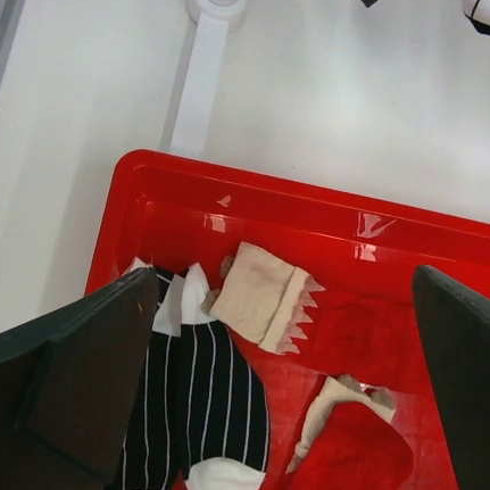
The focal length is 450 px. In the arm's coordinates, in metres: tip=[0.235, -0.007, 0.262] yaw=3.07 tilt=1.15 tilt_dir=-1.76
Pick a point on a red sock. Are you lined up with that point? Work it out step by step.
Red sock: at (358, 455)
Going straight down, the gripper lands at: (217, 313)
Gap right in the image ≈ 0.123 m
Gap up in the image ≈ -0.115 m
Image right, in the arm's axes = (cos(yaw), sin(yaw)) = (cos(3.07), sin(3.07)) = (-0.997, 0.072)
Image up, in the arm's axes = (-sin(yaw), cos(yaw)) = (-0.072, -0.997)
Move = gap right · image right + gap up · image up = 0.123 · (-0.997, 0.072) + (-0.115) · (-0.072, -0.997) = (-0.114, 0.124) m
Goal = tip + move = (0.235, -0.007) + (-0.114, 0.124) = (0.121, 0.117) m
Distance to move = √((-0.114)² + 0.124²) = 0.168 m
Lined up (within 0.02 m)? 0.168 ≥ 0.02, so no
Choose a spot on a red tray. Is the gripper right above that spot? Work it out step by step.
Red tray: at (179, 213)
Going straight down, the gripper lands at: (217, 313)
Gap right in the image ≈ -0.035 m
Gap up in the image ≈ 0.087 m
Image right, in the arm's axes = (cos(yaw), sin(yaw)) = (cos(3.07), sin(3.07)) = (-0.997, 0.072)
Image up, in the arm's axes = (-sin(yaw), cos(yaw)) = (-0.072, -0.997)
Move = gap right · image right + gap up · image up = -0.035 · (-0.997, 0.072) + 0.087 · (-0.072, -0.997) = (0.029, -0.089) m
Goal = tip + move = (0.235, -0.007) + (0.029, -0.089) = (0.264, -0.096) m
Distance to move = √(0.029² + (-0.089)²) = 0.094 m
Lined up (within 0.02 m)? 0.094 ≥ 0.02, so no
